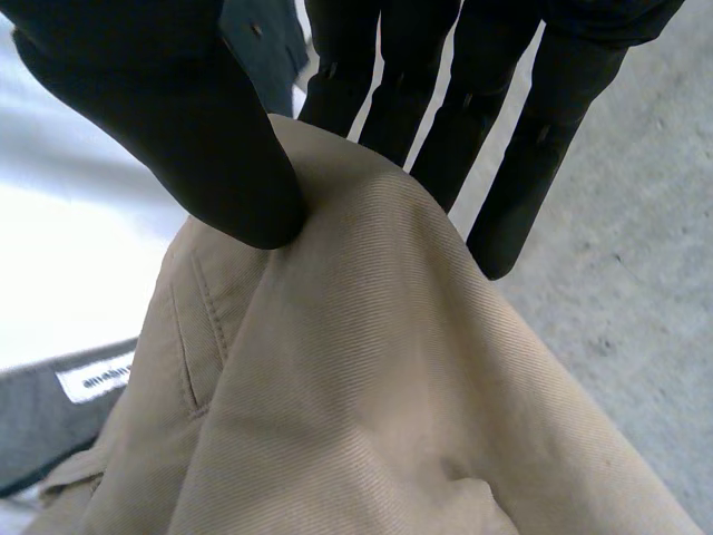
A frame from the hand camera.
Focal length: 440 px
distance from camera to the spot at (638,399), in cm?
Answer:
56.6 centimeters.
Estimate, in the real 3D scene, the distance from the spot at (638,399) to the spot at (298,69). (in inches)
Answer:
Just about 25.9 inches.
